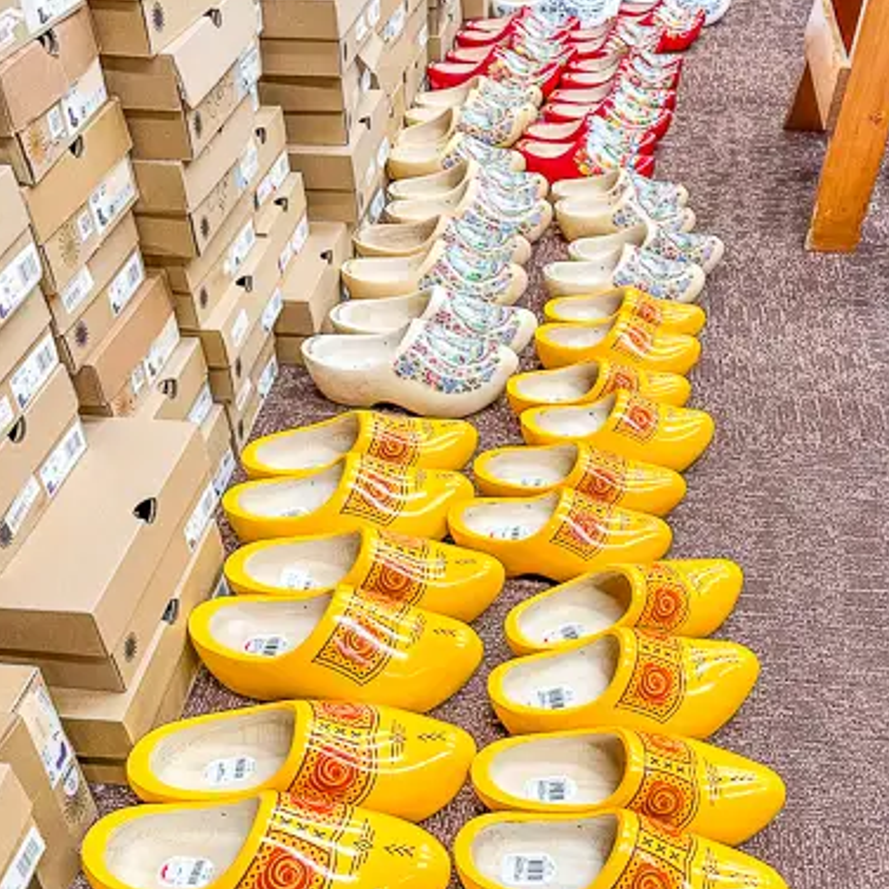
the wooden table leg at (873, 83) → the yellow wooden clog at (265, 873) length - 148 cm
